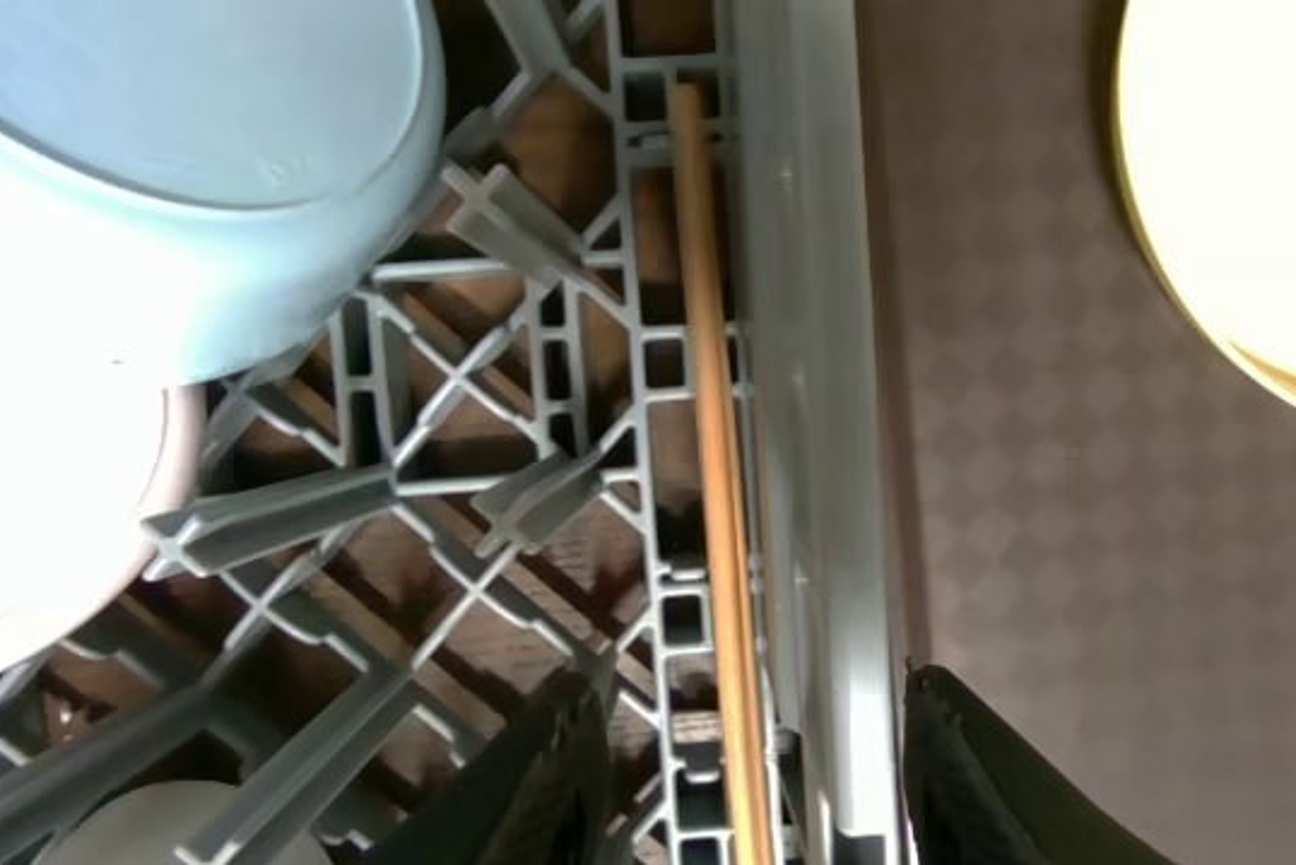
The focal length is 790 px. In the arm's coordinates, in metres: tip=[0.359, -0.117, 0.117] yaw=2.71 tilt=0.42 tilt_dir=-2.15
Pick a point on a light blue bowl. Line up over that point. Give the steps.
Light blue bowl: pixel (184, 121)
Where the gripper would land: (710, 554)
Offset right in the picture ≈ -0.079 m
Offset up in the picture ≈ 0.077 m
Picture right, in the arm's axes = (cos(yaw), sin(yaw)) = (cos(2.71), sin(2.71)) = (-0.908, 0.418)
Picture up, in the arm's axes = (-sin(yaw), cos(yaw)) = (-0.418, -0.908)
Move = offset right × picture right + offset up × picture up = -0.079 × (-0.908, 0.418) + 0.077 × (-0.418, -0.908) = (0.040, -0.103) m
New position = tip + move = (0.359, -0.117) + (0.040, -0.103) = (0.399, -0.220) m
Length of the move = √(0.040² + (-0.103)²) = 0.110 m
Lined up before the move (within 0.02 m)? 0.110 ≥ 0.02, so no
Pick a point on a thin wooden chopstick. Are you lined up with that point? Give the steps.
Thin wooden chopstick: pixel (714, 434)
Where the gripper would land: (710, 554)
Offset right in the picture ≈ 0.001 m
Offset up in the picture ≈ 0.030 m
Picture right, in the arm's axes = (cos(yaw), sin(yaw)) = (cos(2.71), sin(2.71)) = (-0.908, 0.418)
Picture up, in the arm's axes = (-sin(yaw), cos(yaw)) = (-0.418, -0.908)
Move = offset right × picture right + offset up × picture up = 0.001 × (-0.908, 0.418) + 0.030 × (-0.418, -0.908) = (-0.013, -0.027) m
New position = tip + move = (0.359, -0.117) + (-0.013, -0.027) = (0.346, -0.144) m
Length of the move = √((-0.013)² + (-0.027)²) = 0.030 m
Lined up (within 0.02 m)? 0.030 ≥ 0.02, so no
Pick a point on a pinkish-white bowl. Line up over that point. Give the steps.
Pinkish-white bowl: pixel (25, 531)
Where the gripper would land: (710, 554)
Offset right in the picture ≈ -0.119 m
Offset up in the picture ≈ 0.015 m
Picture right, in the arm's axes = (cos(yaw), sin(yaw)) = (cos(2.71), sin(2.71)) = (-0.908, 0.418)
Picture up, in the arm's axes = (-sin(yaw), cos(yaw)) = (-0.418, -0.908)
Move = offset right × picture right + offset up × picture up = -0.119 × (-0.908, 0.418) + 0.015 × (-0.418, -0.908) = (0.102, -0.063) m
New position = tip + move = (0.359, -0.117) + (0.102, -0.063) = (0.461, -0.180) m
Length of the move = √(0.102² + (-0.063)²) = 0.120 m
Lined up before the move (within 0.02 m)? 0.120 ≥ 0.02, so no
